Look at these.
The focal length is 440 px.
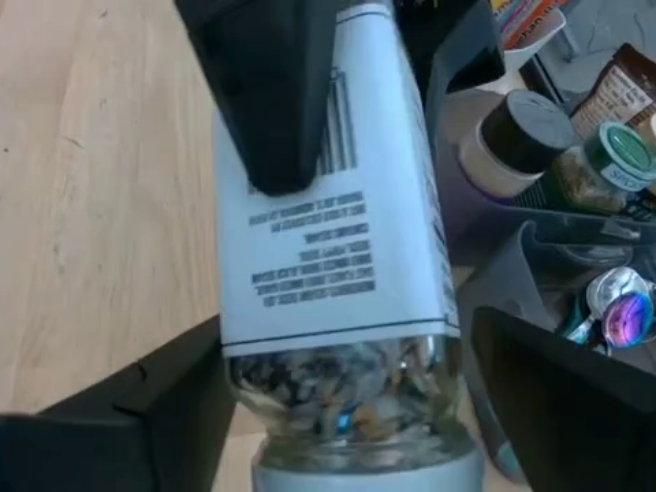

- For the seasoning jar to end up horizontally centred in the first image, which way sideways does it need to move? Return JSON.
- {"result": "left"}
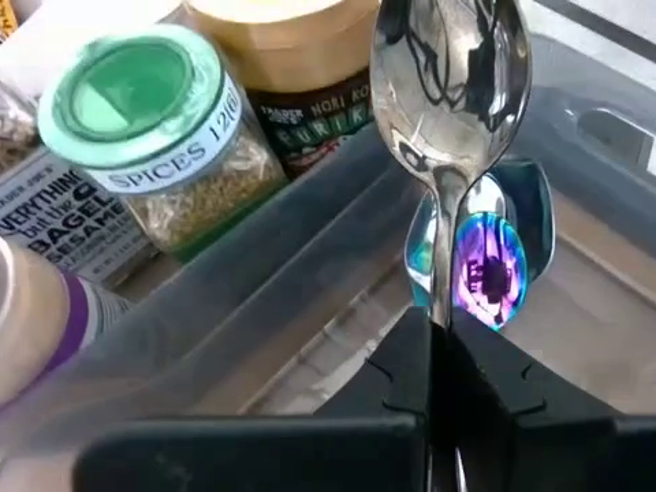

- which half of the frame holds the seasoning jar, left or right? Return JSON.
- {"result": "left"}
